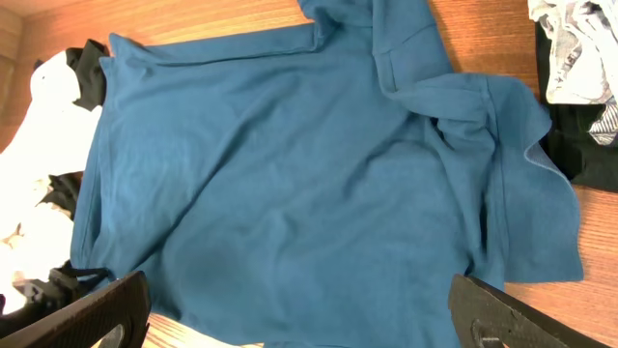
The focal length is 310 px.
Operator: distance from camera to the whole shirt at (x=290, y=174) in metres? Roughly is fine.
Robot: Roughly 0.42 metres
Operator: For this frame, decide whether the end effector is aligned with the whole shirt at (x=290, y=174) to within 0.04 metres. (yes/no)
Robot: No
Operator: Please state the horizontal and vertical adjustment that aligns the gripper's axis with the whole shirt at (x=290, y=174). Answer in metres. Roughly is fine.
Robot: Left 0.02 metres; down 0.10 metres
